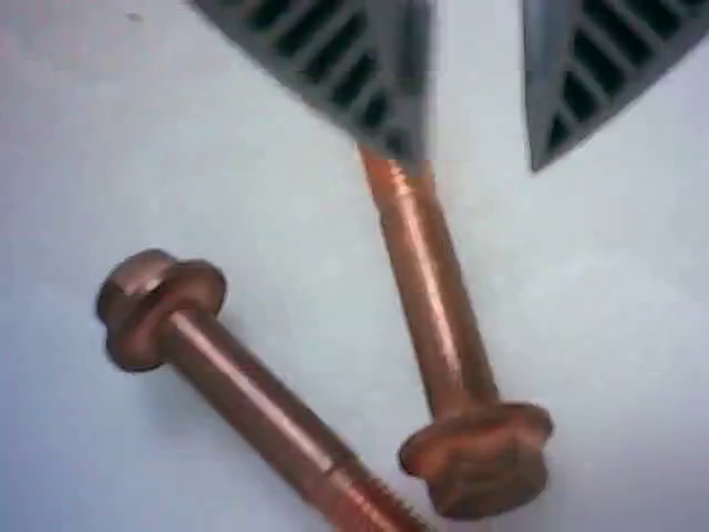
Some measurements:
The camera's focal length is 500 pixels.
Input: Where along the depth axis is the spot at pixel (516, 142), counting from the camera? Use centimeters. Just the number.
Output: 16.6
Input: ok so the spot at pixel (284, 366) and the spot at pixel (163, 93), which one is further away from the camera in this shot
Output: spot at pixel (284, 366)
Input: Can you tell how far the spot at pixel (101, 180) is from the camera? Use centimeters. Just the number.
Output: 15.1
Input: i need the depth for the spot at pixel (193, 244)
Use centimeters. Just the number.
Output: 16.2
